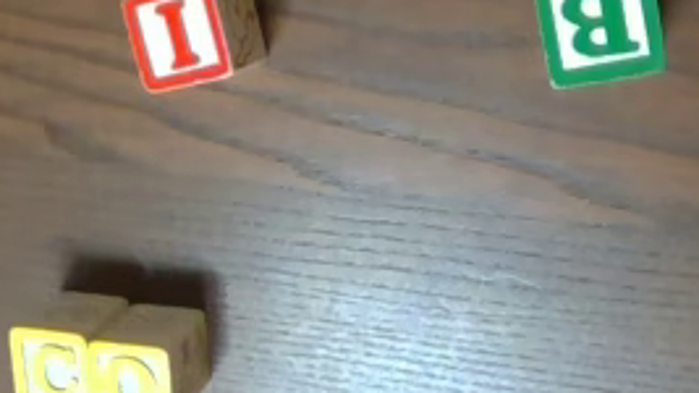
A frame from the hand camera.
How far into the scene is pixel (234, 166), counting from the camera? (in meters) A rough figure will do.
0.29
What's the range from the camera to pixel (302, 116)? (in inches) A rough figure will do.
11
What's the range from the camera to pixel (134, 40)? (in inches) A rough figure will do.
10
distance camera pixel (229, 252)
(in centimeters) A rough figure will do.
30
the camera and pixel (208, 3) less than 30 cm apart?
Yes.
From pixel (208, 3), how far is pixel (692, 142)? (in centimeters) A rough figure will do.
15
